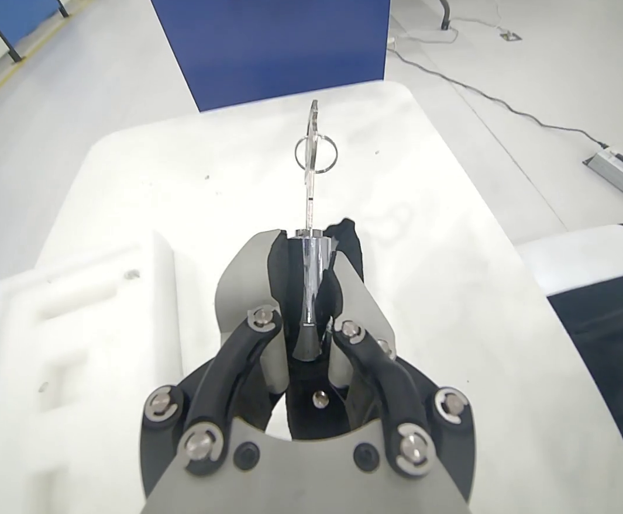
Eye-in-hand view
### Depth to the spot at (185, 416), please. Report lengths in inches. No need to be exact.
About 3 inches.

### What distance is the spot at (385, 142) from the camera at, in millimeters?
About 421 millimeters.

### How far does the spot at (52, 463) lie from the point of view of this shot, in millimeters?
About 203 millimeters.

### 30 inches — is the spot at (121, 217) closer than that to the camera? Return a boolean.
True

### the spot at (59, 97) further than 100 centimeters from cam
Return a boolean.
True

